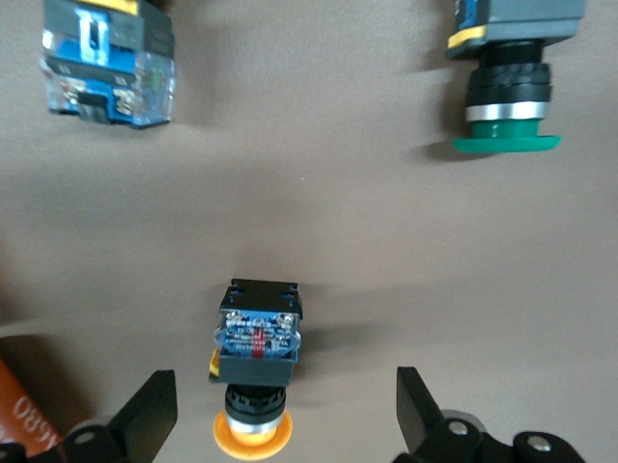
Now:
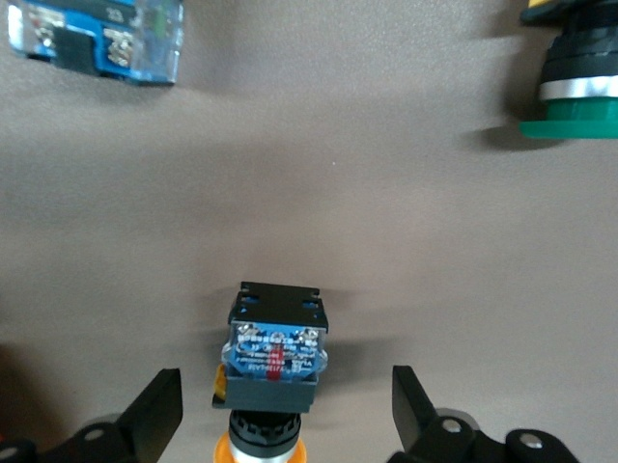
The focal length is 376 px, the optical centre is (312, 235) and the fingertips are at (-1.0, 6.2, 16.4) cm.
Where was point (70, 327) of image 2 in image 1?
[94, 320]
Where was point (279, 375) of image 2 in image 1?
[262, 353]
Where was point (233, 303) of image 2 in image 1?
[224, 296]
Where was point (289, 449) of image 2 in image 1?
[275, 417]
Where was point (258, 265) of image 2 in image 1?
[245, 265]
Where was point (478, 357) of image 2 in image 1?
[442, 340]
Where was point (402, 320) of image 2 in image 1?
[372, 308]
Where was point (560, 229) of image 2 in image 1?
[503, 226]
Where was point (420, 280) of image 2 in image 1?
[385, 273]
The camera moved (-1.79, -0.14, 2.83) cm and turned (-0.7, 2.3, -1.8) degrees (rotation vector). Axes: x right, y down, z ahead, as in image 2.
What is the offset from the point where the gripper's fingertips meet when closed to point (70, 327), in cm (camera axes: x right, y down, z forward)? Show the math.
Match in image 1: (94, 320)
Lens distortion: small
Corrected for the turn = (94, 320) rotated by (0.7, -2.3, 1.8) degrees = (71, 310)
Parallax in y = 310 - 327 = -17 px
Pixels from centre = 310 - 235 = 75 px
Depth = (focal length * move down - pixels from centre * move ahead) / parallax = (376 * (-0.14) - 75 * 2.83) / (-17) = (-52.64 - 212.25) / (-17) = -264.89 / (-17) = 15.6 cm
Right of the camera = (x - centre x) * depth / focal length = (70 - 312) * 15.6 / 376 = -10.0 cm
Down from the camera = (y - centre y) * depth / focal length = (327 - 235) * 15.6 / 376 = 3.8 cm
Offset = (right, down, depth) - fingertips = (-10.0, 3.8, 15.6) - (-1.0, 6.2, 16.4) = (-9.0, -2.4, -0.8) cm
Is that point where the fingertips would close? no
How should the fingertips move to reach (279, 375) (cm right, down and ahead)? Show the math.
Match in image 1: (262, 353)
Lens distortion: small
Corrected for the turn = (262, 353) rotated by (0.7, -2.3, 1.8) degrees = (243, 347)
Parallax in x = 243 - 279 = -36 px
Pixels from centre = 243 - 312 = -69 px
Depth = (focal length * move right - pixels from centre * move ahead) / parallax = (376 * (-1.79) - (-69) * 2.83) / (-36) = (-673.04 - (-195.27)) / (-36) = -477.77 / (-36) = 13.3 cm
Right of the camera = (x - centre x) * depth / focal length = (279 - 312) * 13.3 / 376 = -1.2 cm
Down from the camera = (y - centre y) * depth / focal length = (375 - 235) * 13.3 / 376 = 5.0 cm
Offset = (right, down, depth) - fingertips = (-1.2, 5.0, 13.3) - (-1.0, 6.2, 16.4) = (-0.2, -1.2, -3.1) cm
Is that point where the fingertips would close? maybe
